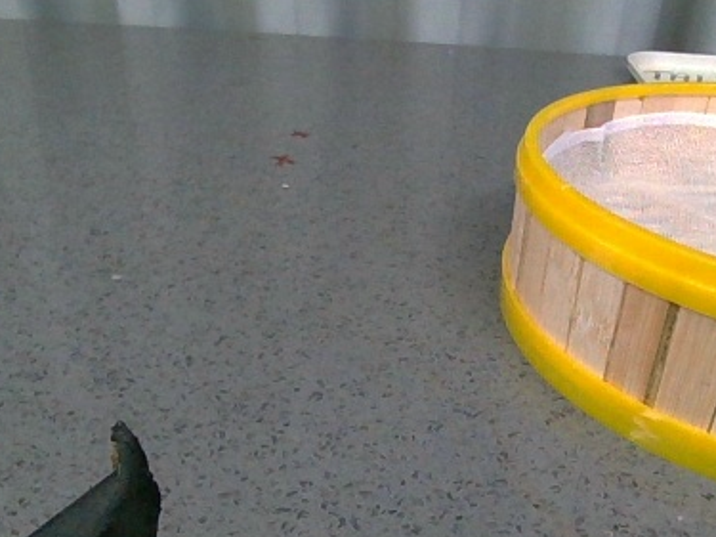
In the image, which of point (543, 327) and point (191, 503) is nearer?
point (191, 503)

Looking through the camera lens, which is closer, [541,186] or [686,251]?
[686,251]

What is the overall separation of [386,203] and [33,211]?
0.170m

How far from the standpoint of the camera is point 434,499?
0.675 ft

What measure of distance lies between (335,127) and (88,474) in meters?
0.330

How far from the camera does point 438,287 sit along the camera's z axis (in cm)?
31.3

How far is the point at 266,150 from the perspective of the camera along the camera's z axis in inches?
18.13

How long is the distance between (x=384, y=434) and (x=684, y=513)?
0.089 meters

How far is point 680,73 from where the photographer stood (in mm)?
653

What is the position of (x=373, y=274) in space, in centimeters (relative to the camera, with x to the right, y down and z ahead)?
(0.7, 0.3, 32.3)

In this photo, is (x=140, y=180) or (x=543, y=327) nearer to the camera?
(x=543, y=327)

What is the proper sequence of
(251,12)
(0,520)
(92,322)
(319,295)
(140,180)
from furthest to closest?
(251,12), (140,180), (319,295), (92,322), (0,520)

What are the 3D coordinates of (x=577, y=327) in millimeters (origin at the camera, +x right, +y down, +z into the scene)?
(69, 19, 237)

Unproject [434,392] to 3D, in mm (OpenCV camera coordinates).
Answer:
(25, 41, 250)

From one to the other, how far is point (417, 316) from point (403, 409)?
0.058 metres

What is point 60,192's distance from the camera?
39.6 cm

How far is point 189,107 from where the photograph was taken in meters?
0.532

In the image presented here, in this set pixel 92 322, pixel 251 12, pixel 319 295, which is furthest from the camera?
pixel 251 12

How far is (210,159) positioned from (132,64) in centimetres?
23.9

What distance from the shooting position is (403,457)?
0.725 feet

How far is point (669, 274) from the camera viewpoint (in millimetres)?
202

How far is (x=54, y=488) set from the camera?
0.687 feet

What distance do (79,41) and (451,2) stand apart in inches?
13.29
